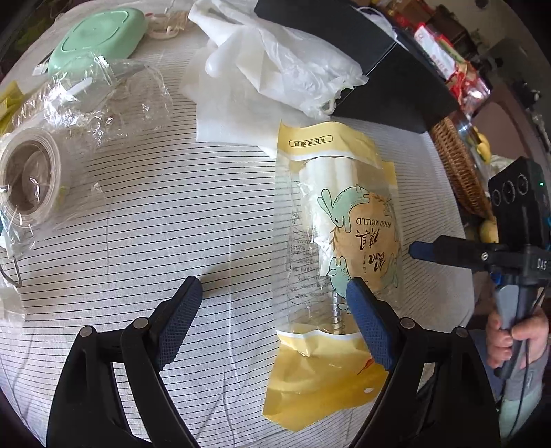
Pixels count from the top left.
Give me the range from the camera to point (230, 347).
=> about 11.3 centimetres
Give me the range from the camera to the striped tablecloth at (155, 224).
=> about 11.7 centimetres
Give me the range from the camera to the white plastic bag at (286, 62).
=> about 12.7 centimetres
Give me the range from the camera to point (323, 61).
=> about 13.3 centimetres
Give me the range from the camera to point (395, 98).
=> about 19.7 centimetres
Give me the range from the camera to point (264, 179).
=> about 15.5 centimetres
